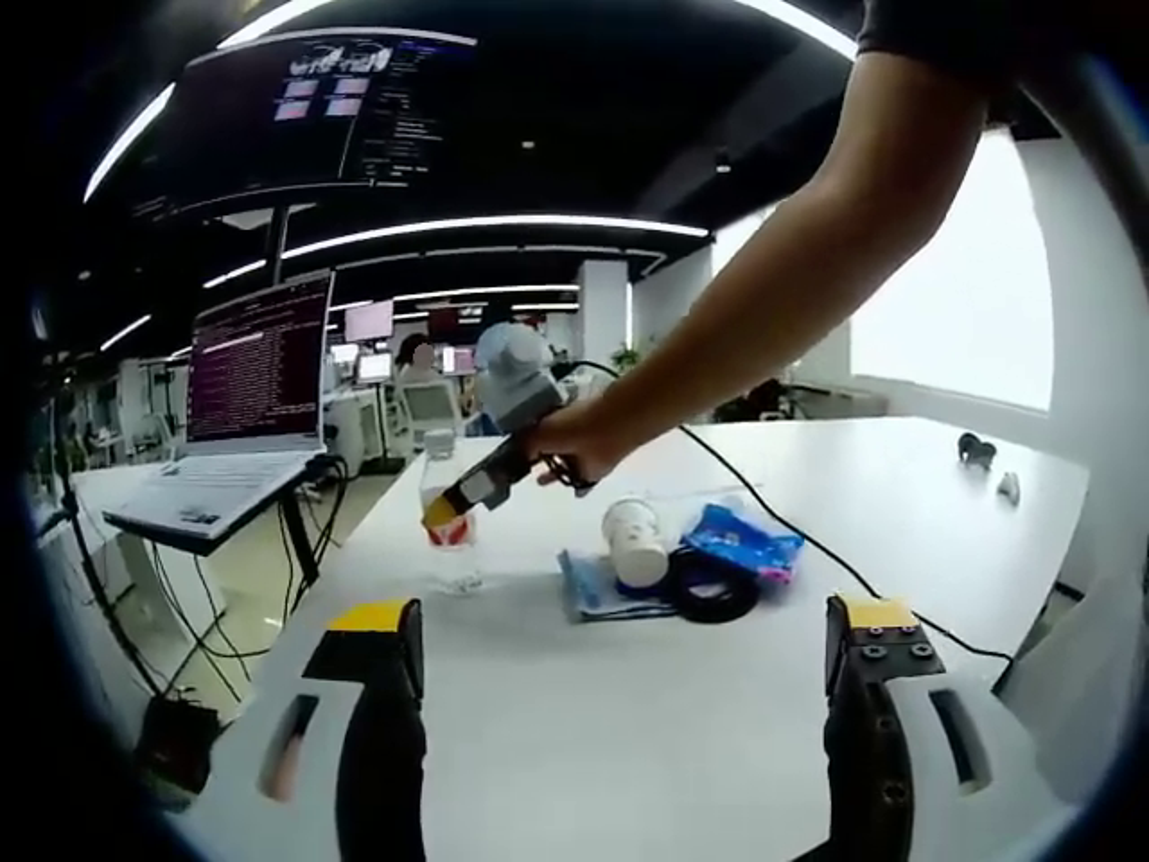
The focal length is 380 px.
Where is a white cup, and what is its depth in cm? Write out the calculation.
Position in the image: (632, 534)
Endpoints: (611, 551), (660, 534)
Apparent size = sqrt((660 - 611)**2 + (551 - 534)**2) = 52 px
Actual size ~ 5.3 cm
Depth = focal length * actual size / apparent size = 380 * 5.3 / 52 = 38.7 cm
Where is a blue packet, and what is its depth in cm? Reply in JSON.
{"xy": [720, 534], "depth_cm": 42.4}
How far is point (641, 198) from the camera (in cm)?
356.3
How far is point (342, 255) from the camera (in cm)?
396.4
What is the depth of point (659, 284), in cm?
598.7
